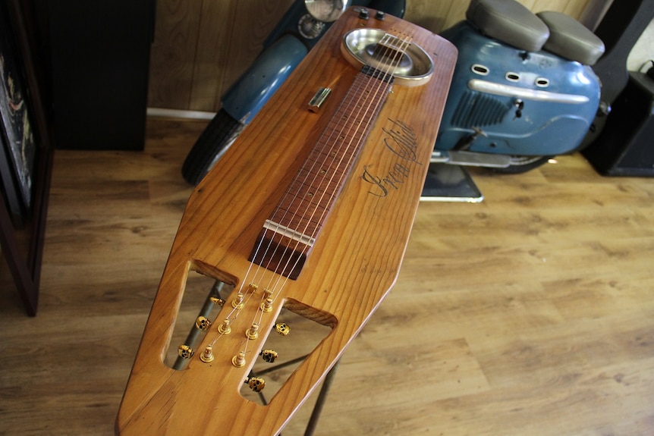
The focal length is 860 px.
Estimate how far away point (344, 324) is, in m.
1.85
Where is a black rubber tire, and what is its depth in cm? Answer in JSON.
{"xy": [210, 146], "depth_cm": 297.9}
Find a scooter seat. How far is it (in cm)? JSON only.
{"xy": [571, 39], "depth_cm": 320.9}
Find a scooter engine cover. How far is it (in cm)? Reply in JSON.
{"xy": [515, 98], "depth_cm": 326.9}
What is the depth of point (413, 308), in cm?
300.0
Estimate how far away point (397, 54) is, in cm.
253.1
